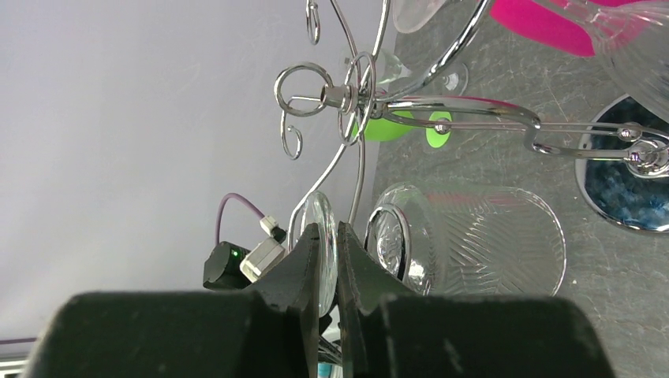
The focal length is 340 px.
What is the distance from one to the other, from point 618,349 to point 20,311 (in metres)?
1.053

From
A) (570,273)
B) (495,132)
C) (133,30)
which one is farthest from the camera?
(133,30)

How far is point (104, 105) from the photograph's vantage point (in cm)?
72.1

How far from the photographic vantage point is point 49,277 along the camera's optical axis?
0.743 m

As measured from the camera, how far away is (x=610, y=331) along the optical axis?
1.147 ft

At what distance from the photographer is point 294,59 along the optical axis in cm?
83.0

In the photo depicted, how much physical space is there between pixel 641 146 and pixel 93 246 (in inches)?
37.56

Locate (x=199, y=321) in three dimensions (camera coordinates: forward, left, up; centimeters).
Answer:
(3.2, 1.3, -1.3)

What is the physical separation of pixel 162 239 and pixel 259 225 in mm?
231

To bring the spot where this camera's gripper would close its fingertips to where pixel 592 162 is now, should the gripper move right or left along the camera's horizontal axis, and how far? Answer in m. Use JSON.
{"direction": "right", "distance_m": 0.277}

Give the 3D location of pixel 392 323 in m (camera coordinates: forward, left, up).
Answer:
(0.032, -0.006, -0.013)

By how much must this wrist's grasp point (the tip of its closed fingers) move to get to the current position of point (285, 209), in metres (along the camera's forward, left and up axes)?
(0.742, 0.121, -0.032)

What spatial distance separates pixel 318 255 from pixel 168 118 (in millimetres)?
776

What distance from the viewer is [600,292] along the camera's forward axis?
360mm

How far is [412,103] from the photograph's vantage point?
8.16 inches

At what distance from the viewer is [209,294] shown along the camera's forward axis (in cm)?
3.5

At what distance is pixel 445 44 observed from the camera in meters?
0.639

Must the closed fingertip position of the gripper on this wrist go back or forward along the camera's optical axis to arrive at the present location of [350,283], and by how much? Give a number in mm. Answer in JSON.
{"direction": "back", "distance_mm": 67}

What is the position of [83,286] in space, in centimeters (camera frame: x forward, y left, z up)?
(76.9, 56.9, -21.9)

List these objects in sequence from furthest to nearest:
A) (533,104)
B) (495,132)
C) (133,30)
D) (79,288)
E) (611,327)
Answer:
1. (79,288)
2. (133,30)
3. (495,132)
4. (533,104)
5. (611,327)

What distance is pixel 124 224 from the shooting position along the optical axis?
0.774 m

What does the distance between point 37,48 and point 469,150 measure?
2.771 ft

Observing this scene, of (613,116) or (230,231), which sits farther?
(230,231)

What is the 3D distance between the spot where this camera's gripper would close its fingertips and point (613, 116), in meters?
0.370

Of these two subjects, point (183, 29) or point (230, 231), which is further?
point (230, 231)

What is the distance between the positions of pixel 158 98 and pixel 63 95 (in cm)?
17.7
